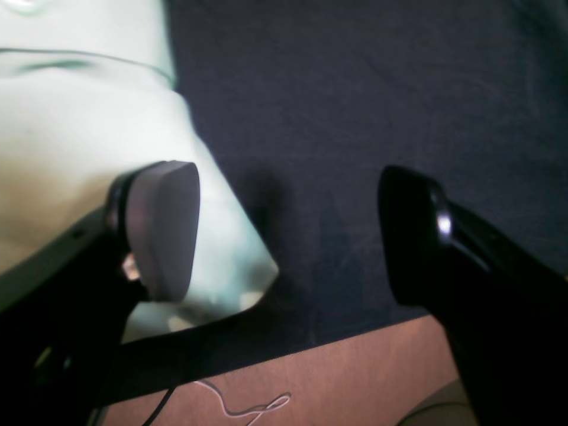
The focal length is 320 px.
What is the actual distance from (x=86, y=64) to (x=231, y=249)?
108mm

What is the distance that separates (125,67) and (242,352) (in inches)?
6.55

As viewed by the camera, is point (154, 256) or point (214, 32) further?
point (214, 32)

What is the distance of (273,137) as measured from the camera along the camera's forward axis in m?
0.170

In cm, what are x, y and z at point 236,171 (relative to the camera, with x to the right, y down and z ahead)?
(-2.5, -2.2, 17.0)

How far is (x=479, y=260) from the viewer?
65mm

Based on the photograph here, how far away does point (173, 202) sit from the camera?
0.287 ft

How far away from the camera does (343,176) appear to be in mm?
184

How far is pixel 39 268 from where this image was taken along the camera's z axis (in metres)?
0.061

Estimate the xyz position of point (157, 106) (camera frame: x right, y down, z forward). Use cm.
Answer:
(-6.0, -5.0, 15.3)

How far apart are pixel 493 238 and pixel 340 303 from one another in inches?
5.70

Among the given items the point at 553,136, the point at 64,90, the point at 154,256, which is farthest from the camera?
the point at 553,136

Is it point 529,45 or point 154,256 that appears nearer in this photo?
point 154,256

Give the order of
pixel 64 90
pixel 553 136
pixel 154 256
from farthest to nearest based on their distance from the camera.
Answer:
pixel 553 136 → pixel 64 90 → pixel 154 256

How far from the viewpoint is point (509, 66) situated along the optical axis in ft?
0.618

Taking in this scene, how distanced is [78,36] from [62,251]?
0.395ft

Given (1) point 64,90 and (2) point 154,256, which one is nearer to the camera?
(2) point 154,256

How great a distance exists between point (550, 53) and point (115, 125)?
0.247m

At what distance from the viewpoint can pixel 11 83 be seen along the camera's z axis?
0.139m

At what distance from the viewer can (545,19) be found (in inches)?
7.29

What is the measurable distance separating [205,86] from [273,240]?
8.8 centimetres

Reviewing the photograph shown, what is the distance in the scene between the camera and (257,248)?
0.178 meters

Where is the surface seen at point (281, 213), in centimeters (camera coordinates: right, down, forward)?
(-0.2, 0.0, 18.1)
